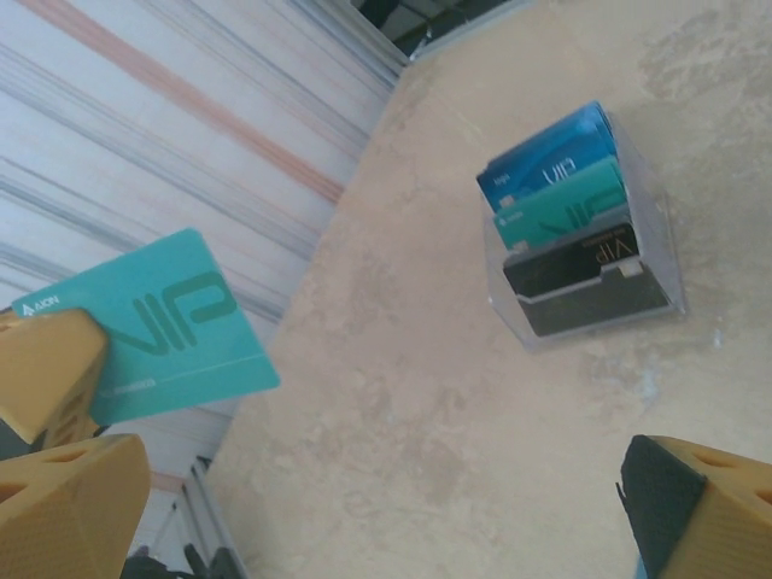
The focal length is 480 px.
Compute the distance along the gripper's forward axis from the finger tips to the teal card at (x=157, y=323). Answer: 55 mm
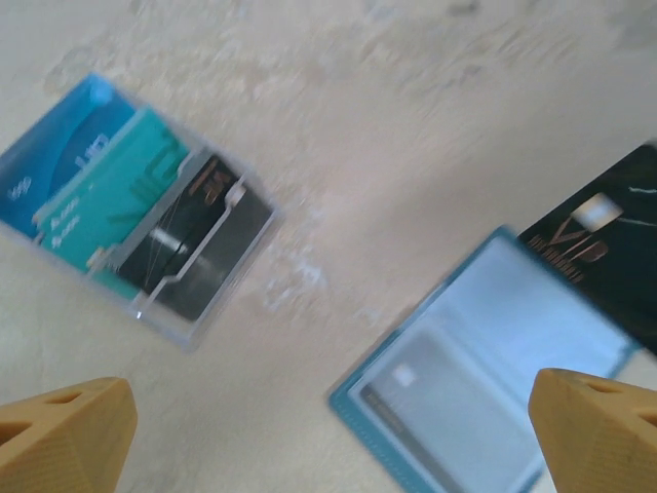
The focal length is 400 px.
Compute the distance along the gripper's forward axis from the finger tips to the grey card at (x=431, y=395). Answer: 93 mm
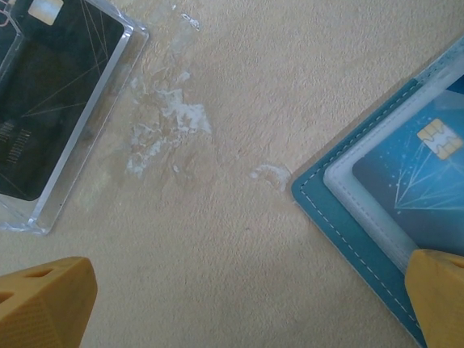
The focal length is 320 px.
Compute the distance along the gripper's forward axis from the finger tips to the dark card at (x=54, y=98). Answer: 55 mm
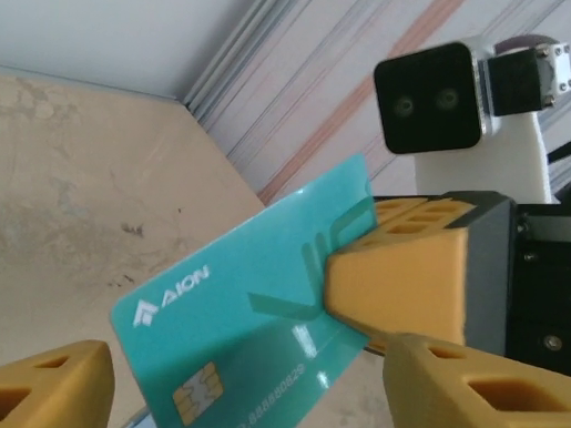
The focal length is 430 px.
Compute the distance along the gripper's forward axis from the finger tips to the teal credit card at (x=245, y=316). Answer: 6 mm
